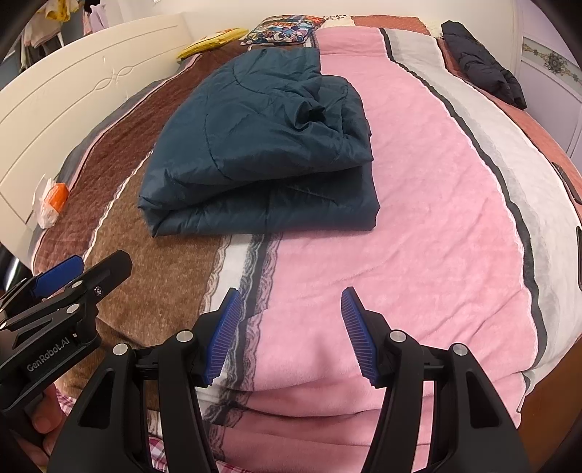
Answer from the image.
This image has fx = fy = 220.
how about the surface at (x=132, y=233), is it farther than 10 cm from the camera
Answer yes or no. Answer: yes
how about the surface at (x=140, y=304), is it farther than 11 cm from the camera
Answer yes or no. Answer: yes
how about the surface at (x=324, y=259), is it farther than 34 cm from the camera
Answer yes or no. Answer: no
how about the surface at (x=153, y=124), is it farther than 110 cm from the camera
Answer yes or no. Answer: no
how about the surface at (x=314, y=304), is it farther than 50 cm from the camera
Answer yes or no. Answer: no
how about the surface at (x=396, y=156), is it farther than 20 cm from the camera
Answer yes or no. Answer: yes
